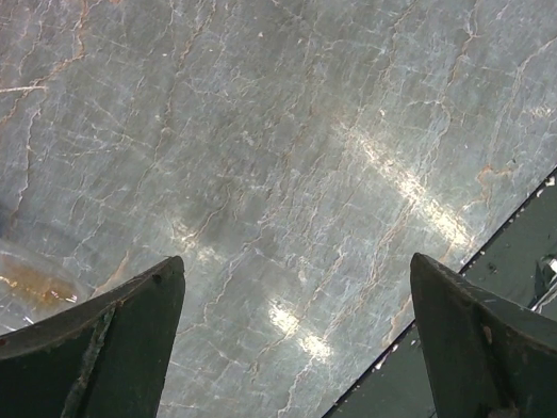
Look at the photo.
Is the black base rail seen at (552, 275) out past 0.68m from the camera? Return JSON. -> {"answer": false}
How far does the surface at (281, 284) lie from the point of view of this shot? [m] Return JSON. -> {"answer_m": 0.292}
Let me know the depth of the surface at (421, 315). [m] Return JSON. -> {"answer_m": 0.133}
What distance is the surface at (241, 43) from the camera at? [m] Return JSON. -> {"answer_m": 0.273}
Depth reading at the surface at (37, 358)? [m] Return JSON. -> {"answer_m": 0.070}
